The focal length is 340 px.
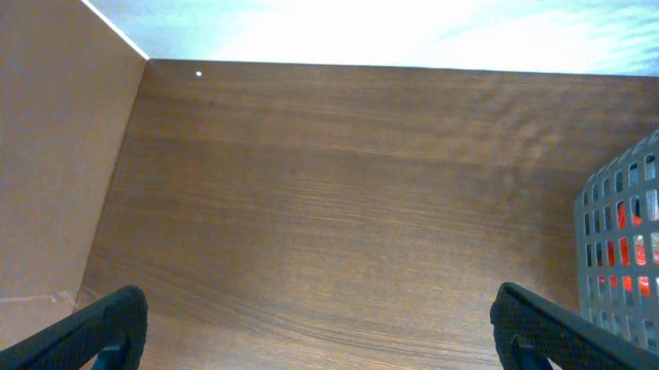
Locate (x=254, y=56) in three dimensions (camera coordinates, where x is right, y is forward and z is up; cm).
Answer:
(-13.0, 56.1, 21.9)

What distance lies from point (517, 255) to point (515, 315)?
0.416 m

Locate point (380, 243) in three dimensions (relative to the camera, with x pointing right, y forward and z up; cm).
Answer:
(6.8, 46.8, -8.0)

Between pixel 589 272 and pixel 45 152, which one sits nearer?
pixel 589 272

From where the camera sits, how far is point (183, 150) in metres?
0.552

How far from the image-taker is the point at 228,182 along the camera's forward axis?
1.726ft

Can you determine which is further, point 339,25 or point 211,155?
point 211,155

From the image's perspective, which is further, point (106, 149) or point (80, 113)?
point (106, 149)

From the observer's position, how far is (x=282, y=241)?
48.9 centimetres

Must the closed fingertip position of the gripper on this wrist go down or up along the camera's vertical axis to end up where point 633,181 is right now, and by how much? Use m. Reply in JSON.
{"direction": "up", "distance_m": 0.038}

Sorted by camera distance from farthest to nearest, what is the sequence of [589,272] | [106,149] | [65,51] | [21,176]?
[106,149]
[65,51]
[21,176]
[589,272]

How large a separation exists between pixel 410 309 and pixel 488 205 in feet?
0.587

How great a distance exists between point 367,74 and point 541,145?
10.94 inches

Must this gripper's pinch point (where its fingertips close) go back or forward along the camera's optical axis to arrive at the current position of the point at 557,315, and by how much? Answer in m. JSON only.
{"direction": "back", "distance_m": 0.022}

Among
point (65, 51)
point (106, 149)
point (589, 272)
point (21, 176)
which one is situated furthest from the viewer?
point (106, 149)

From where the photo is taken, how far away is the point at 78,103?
49.3cm

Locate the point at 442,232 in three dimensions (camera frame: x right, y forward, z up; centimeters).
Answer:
(15.2, 46.0, -6.5)

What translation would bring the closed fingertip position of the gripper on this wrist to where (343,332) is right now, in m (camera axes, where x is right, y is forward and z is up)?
(0.016, 0.350, -0.163)

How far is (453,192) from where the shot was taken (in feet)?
1.548

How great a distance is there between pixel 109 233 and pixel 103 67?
0.267 metres

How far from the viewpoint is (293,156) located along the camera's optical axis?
1.709 ft

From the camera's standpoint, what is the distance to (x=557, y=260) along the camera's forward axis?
431 mm

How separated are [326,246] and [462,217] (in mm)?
194

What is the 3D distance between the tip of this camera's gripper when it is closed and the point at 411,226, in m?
0.390

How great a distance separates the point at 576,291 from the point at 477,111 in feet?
0.896

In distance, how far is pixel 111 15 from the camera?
0.508 meters

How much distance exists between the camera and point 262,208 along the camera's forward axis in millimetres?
507
